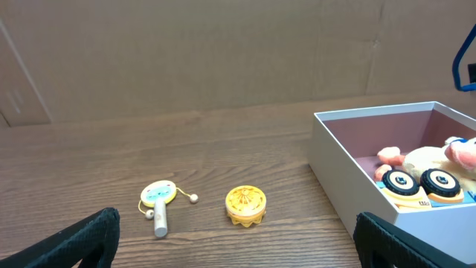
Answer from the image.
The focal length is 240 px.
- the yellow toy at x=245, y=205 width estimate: 4.9 cm
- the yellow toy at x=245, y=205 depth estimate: 29.9 cm
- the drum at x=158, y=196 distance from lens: 33.7 cm
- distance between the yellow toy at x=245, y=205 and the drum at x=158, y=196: 12.7 cm
